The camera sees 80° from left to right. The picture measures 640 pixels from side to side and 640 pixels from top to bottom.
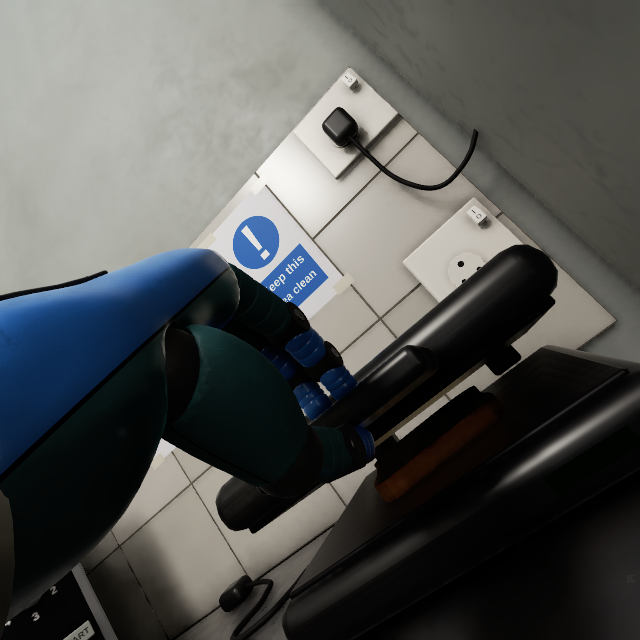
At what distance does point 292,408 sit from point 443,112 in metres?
0.488

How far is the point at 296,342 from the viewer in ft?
0.541

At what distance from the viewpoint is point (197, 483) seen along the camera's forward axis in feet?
2.002

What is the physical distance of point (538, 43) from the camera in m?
0.246

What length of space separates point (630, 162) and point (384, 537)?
0.294 m

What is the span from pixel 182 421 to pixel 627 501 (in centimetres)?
18.9

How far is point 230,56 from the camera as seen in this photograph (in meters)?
0.608

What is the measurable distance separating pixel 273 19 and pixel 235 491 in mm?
669

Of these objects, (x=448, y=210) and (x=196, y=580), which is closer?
(x=448, y=210)

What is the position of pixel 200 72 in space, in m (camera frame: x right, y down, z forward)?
(-0.199, -0.413, 0.629)

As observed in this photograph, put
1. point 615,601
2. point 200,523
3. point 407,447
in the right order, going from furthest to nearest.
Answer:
point 200,523 → point 407,447 → point 615,601

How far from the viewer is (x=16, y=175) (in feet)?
2.605

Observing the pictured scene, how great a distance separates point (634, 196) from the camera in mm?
284

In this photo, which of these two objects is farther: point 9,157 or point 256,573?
point 9,157

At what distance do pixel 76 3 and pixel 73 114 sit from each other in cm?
21.8

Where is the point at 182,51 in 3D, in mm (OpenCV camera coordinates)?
(-235, -458, 643)

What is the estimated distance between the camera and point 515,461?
17.4cm

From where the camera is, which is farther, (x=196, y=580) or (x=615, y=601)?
(x=196, y=580)

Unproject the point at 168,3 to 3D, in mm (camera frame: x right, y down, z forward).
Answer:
(-264, -550, 655)

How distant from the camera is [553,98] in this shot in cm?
27.6

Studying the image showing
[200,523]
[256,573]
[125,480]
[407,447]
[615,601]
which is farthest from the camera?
[200,523]

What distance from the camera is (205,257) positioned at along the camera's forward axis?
120mm

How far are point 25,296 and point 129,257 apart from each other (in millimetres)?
682
